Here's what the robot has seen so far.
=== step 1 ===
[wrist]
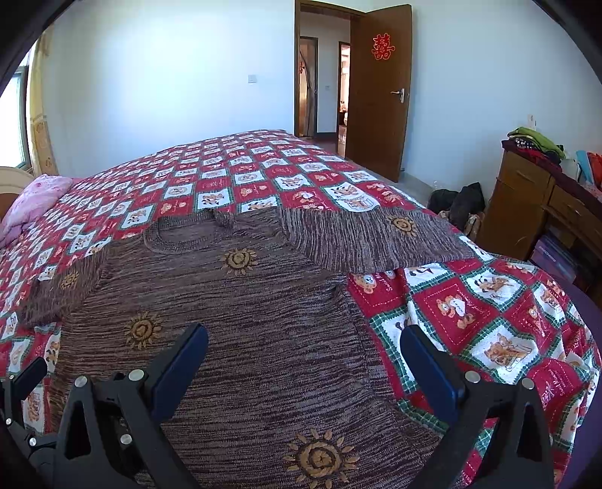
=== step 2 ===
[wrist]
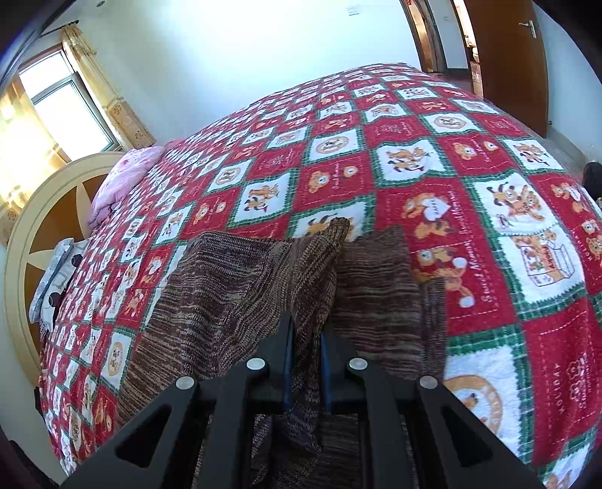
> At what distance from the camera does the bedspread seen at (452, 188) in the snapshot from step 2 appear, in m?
0.18 metres
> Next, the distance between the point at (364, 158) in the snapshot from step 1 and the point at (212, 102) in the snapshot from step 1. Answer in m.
1.82 metres
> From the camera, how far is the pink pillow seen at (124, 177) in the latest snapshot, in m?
0.98 metres
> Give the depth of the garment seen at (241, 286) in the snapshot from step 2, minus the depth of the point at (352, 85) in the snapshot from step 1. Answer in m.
-1.99 metres
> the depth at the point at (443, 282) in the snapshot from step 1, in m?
0.28 metres
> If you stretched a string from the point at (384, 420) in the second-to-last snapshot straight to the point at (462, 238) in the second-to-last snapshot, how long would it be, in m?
0.36 metres
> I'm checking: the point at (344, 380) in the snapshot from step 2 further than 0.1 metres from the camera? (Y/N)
N
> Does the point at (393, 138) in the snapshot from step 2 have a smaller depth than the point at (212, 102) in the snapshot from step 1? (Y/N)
Y
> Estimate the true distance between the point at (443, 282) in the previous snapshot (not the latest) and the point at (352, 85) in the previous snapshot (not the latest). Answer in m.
2.86 metres
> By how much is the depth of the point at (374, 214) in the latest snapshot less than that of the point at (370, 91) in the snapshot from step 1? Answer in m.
1.77 metres
